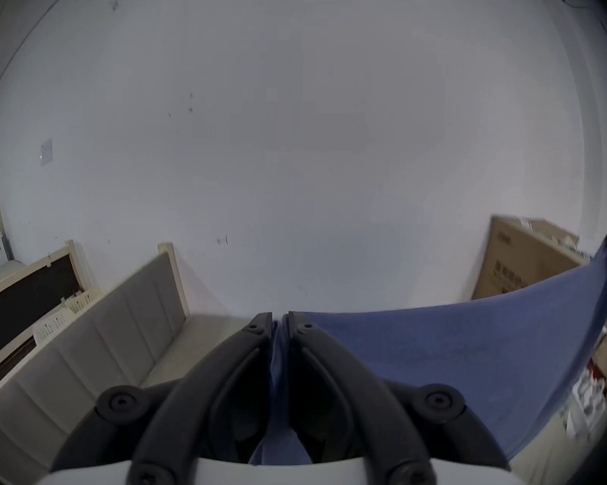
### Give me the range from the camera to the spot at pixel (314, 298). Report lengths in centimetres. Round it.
95 centimetres

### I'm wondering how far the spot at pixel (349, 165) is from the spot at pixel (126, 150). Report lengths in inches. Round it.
38 inches

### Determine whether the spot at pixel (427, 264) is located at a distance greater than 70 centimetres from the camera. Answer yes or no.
yes

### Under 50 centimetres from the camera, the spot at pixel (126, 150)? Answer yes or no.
no

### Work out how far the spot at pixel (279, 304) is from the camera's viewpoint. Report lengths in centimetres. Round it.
97 centimetres

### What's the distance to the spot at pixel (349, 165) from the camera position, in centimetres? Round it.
75 centimetres

